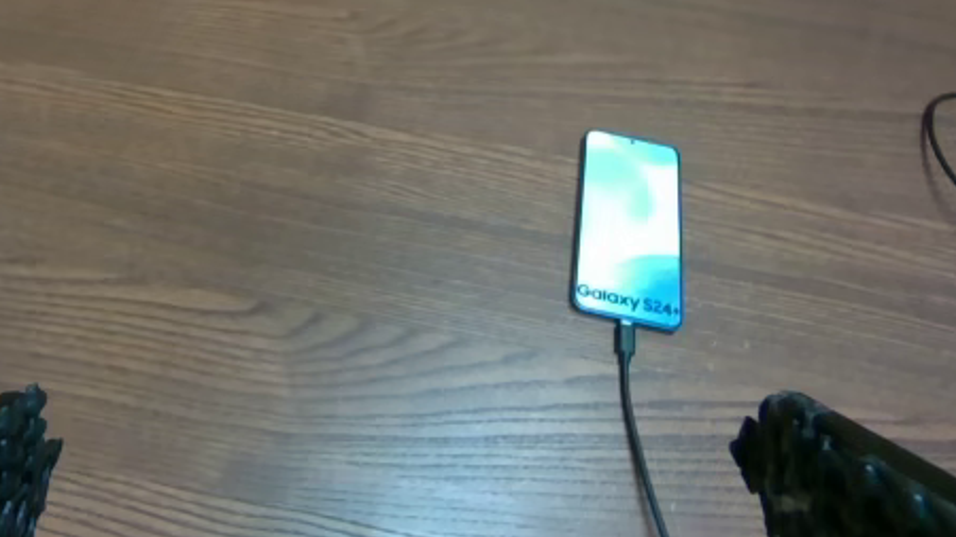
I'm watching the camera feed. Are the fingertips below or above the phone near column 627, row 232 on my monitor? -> Below.
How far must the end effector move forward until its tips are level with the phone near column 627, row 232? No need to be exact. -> 0.36 meters.
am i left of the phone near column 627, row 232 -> Yep.
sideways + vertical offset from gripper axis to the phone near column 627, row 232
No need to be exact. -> Right: 0.18 meters, down: 0.18 meters.
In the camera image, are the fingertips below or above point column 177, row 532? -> Above.
